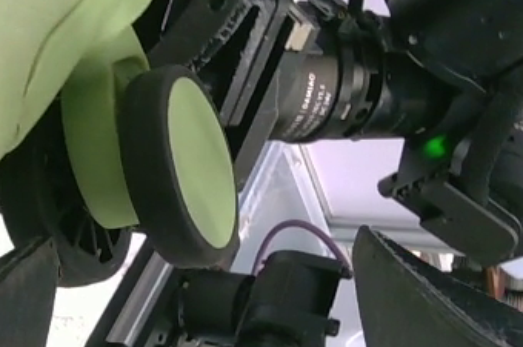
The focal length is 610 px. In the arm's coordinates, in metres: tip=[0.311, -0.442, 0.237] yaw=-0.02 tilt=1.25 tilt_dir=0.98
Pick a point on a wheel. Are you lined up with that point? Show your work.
Wheel: at (177, 165)
Going straight down, the gripper lands at: (202, 242)
Offset right in the image ≈ -0.014 m
Offset up in the image ≈ 0.018 m
Image right, in the arm's axes = (cos(yaw), sin(yaw)) = (cos(-0.02), sin(-0.02)) = (1.000, -0.020)
Image up, in the arm's axes = (-sin(yaw), cos(yaw)) = (0.020, 1.000)
Move = offset right × image right + offset up × image up = -0.014 × (1.000, -0.020) + 0.018 × (0.020, 1.000) = (-0.014, 0.018) m
New position = tip + move = (0.311, -0.442) + (-0.014, 0.018) = (0.297, -0.424) m
Distance to move = √((-0.014)² + 0.018²) = 0.023 m
Lined up (within 0.02 m)? 0.023 ≥ 0.02, so no
